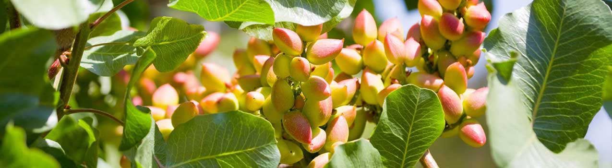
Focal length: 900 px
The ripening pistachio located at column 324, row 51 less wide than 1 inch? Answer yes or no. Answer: yes
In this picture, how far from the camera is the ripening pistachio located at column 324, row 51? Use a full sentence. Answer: The ripening pistachio located at column 324, row 51 sits 19.5 inches from the camera.
